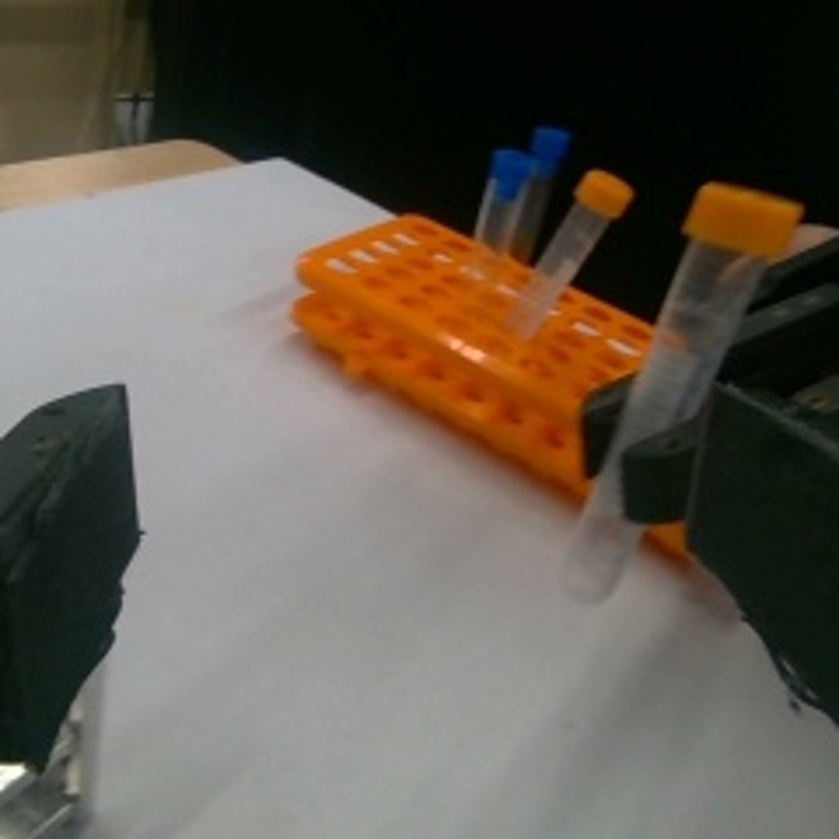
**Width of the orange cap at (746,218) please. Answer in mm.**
13 mm

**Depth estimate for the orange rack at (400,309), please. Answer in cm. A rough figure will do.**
36 cm

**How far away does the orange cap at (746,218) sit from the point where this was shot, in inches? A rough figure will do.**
6 in

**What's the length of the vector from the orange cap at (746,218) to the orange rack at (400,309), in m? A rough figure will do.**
0.21 m

